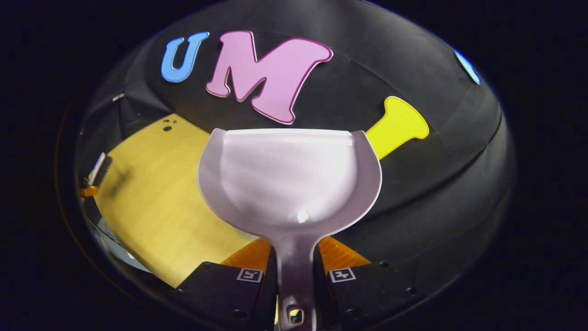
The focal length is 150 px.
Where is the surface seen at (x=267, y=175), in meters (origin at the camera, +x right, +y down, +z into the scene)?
(-0.031, 0.008, 0.161)

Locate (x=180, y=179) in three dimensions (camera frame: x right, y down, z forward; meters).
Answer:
(-0.429, 0.046, 0.430)

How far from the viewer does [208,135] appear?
25.58 inches

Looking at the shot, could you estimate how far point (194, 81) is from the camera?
34.6cm

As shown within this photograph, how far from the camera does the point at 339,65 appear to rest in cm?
23.0

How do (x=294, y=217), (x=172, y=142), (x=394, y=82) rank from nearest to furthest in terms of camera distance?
(x=294, y=217) < (x=394, y=82) < (x=172, y=142)

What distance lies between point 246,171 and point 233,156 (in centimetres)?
2.8

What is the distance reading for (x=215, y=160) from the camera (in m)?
0.16

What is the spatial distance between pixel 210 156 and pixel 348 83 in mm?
310

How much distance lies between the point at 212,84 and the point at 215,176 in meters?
0.41

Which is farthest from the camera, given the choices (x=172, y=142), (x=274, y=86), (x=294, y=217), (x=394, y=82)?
(x=172, y=142)

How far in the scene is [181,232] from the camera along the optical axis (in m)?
0.31

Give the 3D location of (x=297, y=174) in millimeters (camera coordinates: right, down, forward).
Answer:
(3, 7, 161)

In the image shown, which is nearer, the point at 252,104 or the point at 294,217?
the point at 294,217

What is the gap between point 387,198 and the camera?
43.6 cm

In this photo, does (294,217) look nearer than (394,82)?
Yes

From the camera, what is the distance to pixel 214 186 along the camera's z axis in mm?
142

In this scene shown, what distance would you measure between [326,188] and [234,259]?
0.12 meters

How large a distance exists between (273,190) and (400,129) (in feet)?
1.11

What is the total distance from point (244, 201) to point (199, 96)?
1.718ft

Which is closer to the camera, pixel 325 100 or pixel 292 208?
pixel 292 208

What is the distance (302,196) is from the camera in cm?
15.4

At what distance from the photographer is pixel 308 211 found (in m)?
0.15
